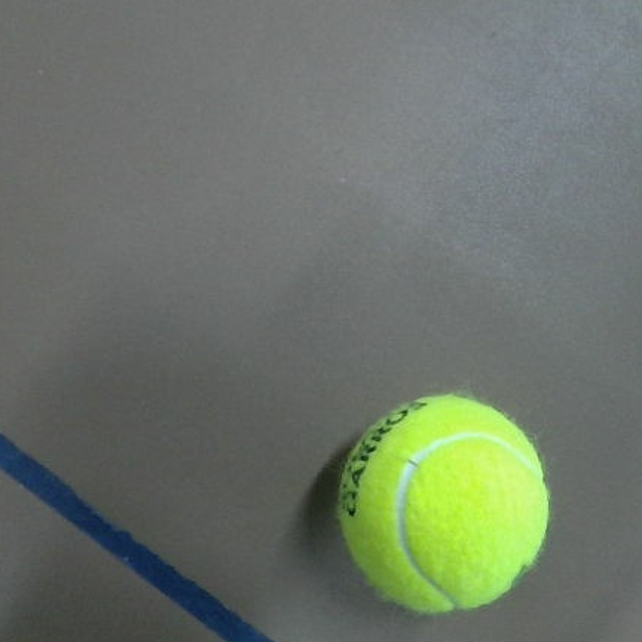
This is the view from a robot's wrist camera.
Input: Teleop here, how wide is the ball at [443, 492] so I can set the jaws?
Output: 6.5 cm
